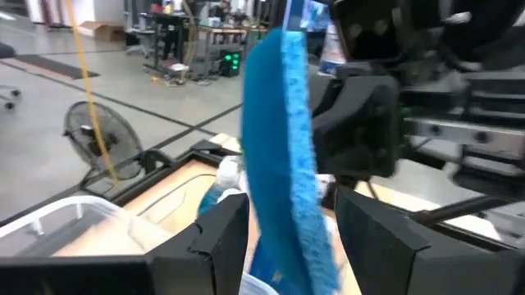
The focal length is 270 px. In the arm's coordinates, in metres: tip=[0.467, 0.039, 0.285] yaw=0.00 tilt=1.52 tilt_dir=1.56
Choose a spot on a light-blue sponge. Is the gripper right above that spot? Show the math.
Light-blue sponge: at (280, 158)
Where the gripper would land: (289, 196)
Offset right in the picture: about -0.007 m
Offset up in the picture: about 0.002 m
Picture right, in the arm's axes = (cos(yaw), sin(yaw)) = (cos(0.00), sin(0.00)) = (1.000, 0.000)
Picture up, in the arm's axes = (-sin(yaw), cos(yaw)) = (0.000, 1.000)
Move = offset right * picture right + offset up * picture up = -0.007 * (1.000, 0.000) + 0.002 * (0.000, 1.000) = (-0.007, 0.002) m
Target = tip + move = (0.467, 0.039) + (-0.007, 0.002) = (0.460, 0.041) m
Distance to move = sqrt((-0.007)^2 + 0.002^2) = 0.007 m
Lined up (within 0.02 m)? 0.007 < 0.02, so yes
